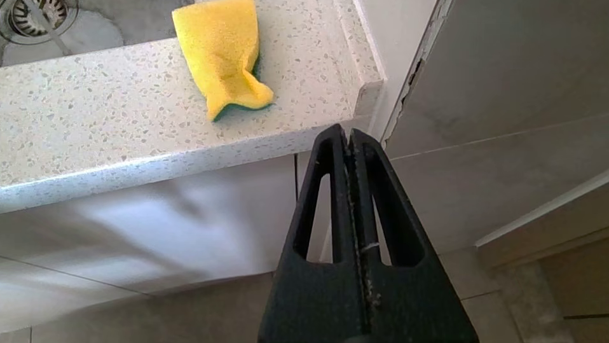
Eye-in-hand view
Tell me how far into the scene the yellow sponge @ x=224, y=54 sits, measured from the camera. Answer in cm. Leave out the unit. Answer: 27.3
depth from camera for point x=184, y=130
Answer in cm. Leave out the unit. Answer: 26.5
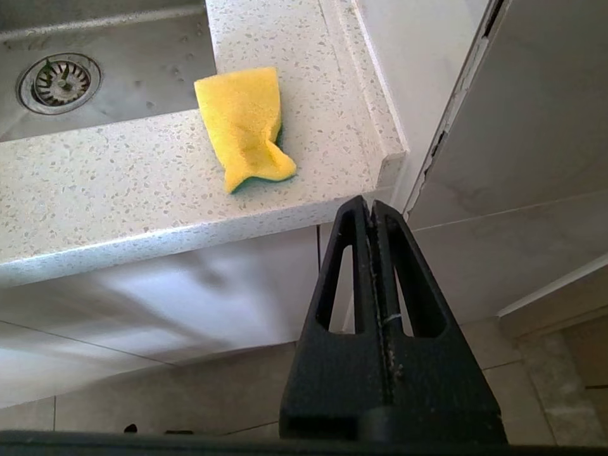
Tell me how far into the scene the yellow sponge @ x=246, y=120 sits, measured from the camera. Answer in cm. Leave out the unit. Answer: 27.7
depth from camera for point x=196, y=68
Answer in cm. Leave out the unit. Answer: 62.2
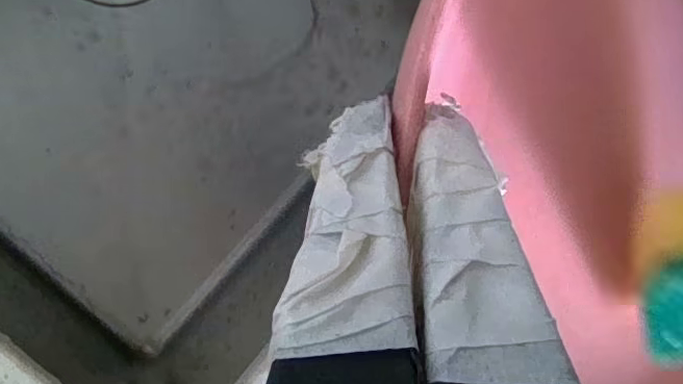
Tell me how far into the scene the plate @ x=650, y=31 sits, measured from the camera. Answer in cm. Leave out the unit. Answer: 18.2
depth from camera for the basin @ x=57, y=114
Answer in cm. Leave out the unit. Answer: 55.0
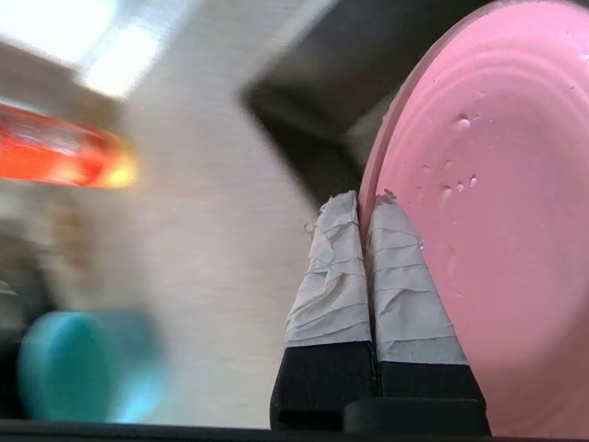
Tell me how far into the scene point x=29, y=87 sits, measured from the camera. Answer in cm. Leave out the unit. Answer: 37.9
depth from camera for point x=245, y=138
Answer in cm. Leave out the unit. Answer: 34.3
